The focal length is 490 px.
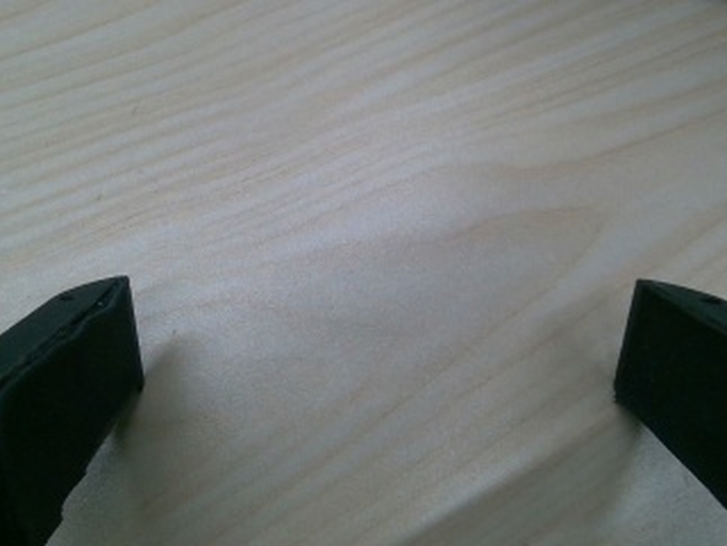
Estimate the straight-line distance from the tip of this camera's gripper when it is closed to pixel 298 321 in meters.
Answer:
0.020

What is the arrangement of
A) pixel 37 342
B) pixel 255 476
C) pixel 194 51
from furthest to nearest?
1. pixel 194 51
2. pixel 255 476
3. pixel 37 342

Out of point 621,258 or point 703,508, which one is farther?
point 621,258

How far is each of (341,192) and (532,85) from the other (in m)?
0.062

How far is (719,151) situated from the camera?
127 millimetres

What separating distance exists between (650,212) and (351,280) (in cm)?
7.2

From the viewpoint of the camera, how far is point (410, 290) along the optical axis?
10.6cm

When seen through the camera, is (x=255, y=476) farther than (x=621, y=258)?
No

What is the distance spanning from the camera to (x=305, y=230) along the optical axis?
112 mm

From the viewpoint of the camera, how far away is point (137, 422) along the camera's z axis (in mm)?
92

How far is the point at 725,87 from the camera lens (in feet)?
0.447

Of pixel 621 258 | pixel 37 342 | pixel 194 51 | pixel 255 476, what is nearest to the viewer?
pixel 37 342

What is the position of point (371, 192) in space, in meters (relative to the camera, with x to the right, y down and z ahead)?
(0.002, -0.019, 0.117)

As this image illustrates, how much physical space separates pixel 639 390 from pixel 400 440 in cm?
4.1

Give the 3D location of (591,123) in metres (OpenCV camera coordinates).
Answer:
(0.058, -0.038, 0.129)

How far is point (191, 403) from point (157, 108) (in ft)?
0.257

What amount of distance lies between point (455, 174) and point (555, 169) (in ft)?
0.080

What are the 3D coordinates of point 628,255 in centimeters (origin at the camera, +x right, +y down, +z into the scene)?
(5.8, -0.4, 11.2)

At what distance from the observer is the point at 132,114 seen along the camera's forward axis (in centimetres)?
12.5

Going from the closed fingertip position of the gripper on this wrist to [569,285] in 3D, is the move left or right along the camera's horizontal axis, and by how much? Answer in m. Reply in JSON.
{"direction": "right", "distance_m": 0.041}

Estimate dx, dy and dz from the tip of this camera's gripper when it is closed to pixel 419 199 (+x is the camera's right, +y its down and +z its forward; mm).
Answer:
(10, -25, 3)

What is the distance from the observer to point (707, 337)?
0.070m

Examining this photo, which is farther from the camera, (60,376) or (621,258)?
(621,258)

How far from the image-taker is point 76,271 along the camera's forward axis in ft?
0.343

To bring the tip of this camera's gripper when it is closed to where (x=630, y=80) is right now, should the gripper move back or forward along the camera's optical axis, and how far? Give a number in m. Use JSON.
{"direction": "forward", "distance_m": 0.022}

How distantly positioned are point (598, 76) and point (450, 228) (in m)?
0.066

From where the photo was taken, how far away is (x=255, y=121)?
0.125 m
